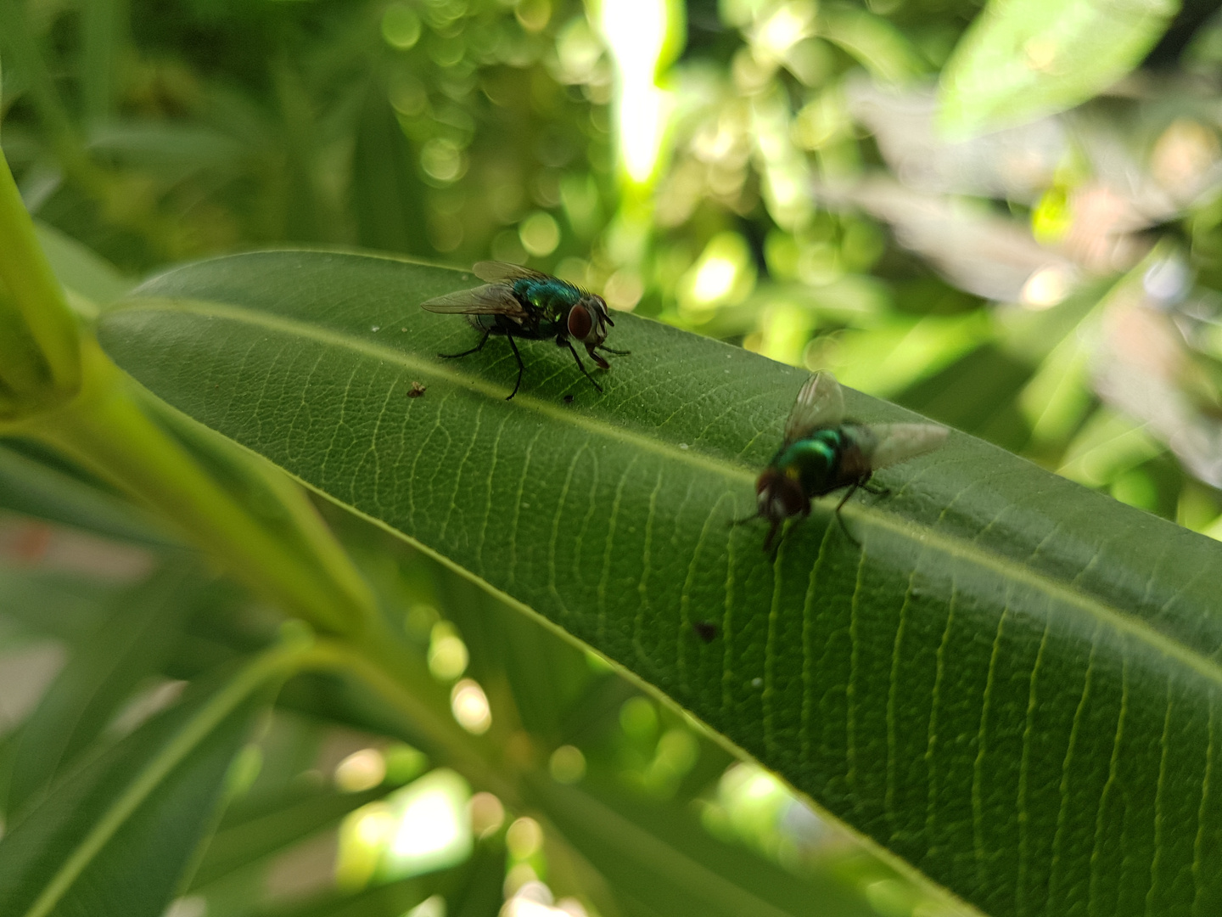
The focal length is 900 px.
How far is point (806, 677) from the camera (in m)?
0.031
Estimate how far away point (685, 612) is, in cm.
3.2
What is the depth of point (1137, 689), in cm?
3.0
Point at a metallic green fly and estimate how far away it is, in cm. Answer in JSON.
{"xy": [830, 453], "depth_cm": 3.7}
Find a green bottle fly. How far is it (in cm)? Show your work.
Pixel: (530, 313)
Endpoints: (421, 303), (626, 352)
Size in the image = √((626 − 421)² + (352 − 303)²) = 211 px
Actual size ≈ 1.1 cm
Distance = focal length × actual size ÷ size in the image = 900 × 1.1 ÷ 211 = 4.7 cm
